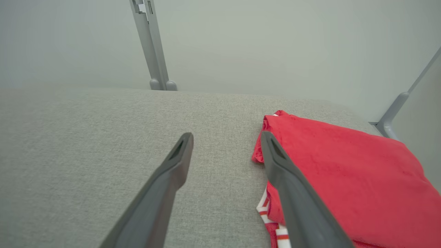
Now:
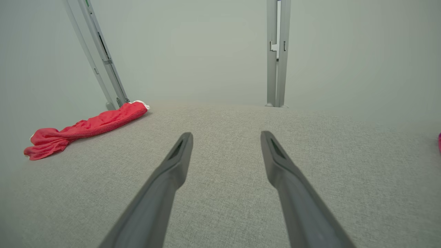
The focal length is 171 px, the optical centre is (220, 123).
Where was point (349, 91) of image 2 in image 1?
[227, 63]
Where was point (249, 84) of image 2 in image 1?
[124, 55]
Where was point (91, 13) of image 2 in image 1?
out of view
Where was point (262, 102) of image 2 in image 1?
[146, 78]
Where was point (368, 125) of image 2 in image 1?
[204, 110]
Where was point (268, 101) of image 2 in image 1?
[152, 76]
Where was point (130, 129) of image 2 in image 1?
out of view
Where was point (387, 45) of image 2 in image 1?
[254, 13]
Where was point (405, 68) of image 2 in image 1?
[272, 39]
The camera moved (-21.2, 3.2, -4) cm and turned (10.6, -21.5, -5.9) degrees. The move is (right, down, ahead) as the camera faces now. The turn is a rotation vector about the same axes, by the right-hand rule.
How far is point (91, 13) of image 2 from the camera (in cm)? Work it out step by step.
Same point in image 1: out of view, so can't triangulate
Estimated depth ≈ 96.6 cm
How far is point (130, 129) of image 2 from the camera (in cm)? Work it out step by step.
Same point in image 1: out of view, so can't triangulate
Estimated depth ≈ 44.4 cm
